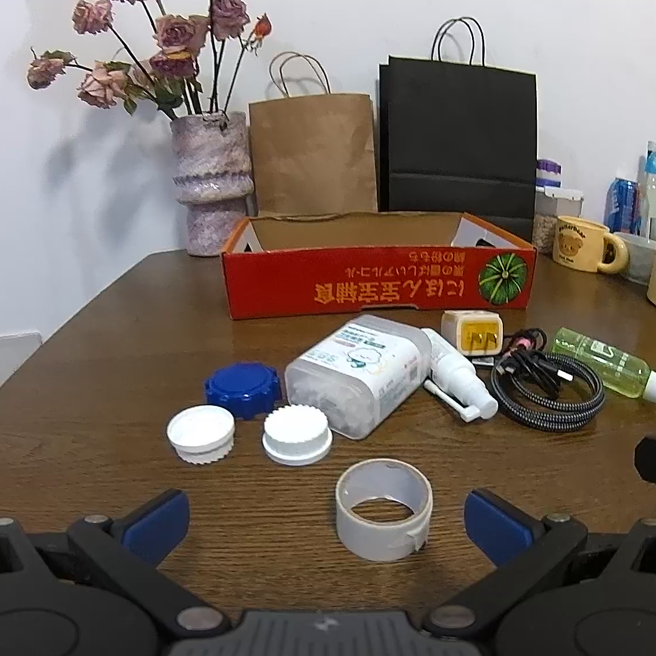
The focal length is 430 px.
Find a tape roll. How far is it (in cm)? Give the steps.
Position in the image: (399, 481)
Edges: (336, 509), (432, 509)
Span in pixels = 432 − 336 = 96 px
Physical span ≈ 4.2 cm
Distance from the camera = focal length × physical span ÷ span in pixels = 430 × 4.2 ÷ 96 = 18.8 cm
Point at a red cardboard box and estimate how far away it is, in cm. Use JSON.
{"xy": [409, 260], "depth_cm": 40.4}
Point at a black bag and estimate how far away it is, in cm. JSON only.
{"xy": [457, 129], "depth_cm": 57.1}
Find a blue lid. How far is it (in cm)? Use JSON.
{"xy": [248, 390], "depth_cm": 28.0}
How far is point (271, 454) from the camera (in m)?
0.246
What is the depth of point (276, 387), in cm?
29.2
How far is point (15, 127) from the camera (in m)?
0.603
